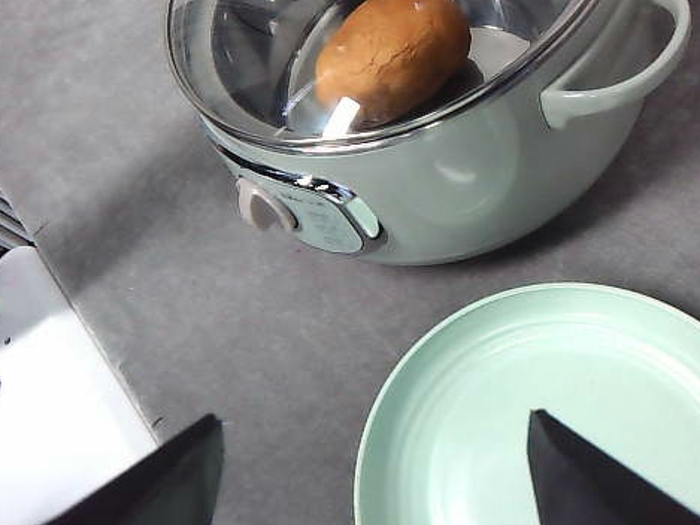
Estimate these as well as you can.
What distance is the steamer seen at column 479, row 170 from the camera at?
30.9 cm
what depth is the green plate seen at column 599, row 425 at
32.7 cm
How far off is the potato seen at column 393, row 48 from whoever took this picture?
35.9 cm
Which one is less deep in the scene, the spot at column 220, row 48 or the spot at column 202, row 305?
The spot at column 220, row 48
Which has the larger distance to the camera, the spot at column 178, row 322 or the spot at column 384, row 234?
The spot at column 178, row 322
